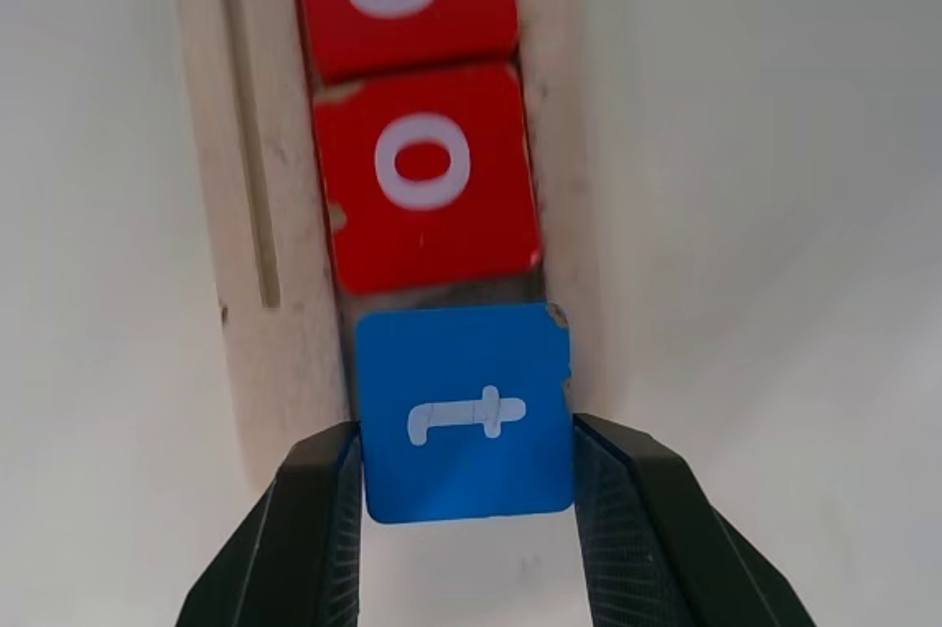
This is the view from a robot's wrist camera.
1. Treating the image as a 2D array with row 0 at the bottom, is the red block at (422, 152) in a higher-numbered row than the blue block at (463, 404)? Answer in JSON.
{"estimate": "yes"}
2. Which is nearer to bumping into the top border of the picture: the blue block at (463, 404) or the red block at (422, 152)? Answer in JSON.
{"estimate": "the red block"}
